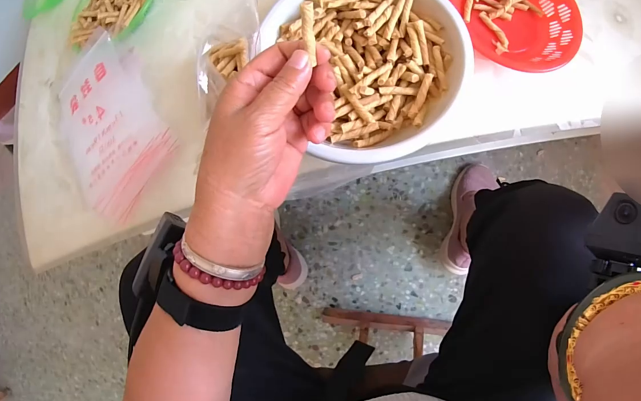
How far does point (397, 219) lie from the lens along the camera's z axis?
2.548 feet

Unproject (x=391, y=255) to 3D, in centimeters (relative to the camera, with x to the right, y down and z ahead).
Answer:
(16.0, 12.5, 78.0)

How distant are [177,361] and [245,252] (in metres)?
0.099

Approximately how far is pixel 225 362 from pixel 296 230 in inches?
21.58

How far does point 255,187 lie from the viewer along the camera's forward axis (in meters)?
0.215

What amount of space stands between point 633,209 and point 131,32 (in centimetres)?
51.0

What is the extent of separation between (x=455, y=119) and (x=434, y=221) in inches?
18.12

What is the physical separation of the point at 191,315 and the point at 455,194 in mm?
662

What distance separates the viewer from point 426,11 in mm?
304

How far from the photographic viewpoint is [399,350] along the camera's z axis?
774mm

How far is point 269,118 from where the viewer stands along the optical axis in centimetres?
20.3

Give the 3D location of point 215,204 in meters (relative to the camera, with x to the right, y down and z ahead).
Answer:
(-0.064, 0.001, 0.208)

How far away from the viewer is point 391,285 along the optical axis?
0.776 m

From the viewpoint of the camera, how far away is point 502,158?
755 mm

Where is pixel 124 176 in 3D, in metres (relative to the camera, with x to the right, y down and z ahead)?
(-0.240, -0.034, 0.378)

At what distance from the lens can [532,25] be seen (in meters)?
0.330

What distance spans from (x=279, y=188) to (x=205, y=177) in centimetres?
5.2

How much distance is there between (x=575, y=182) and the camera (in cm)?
72.9
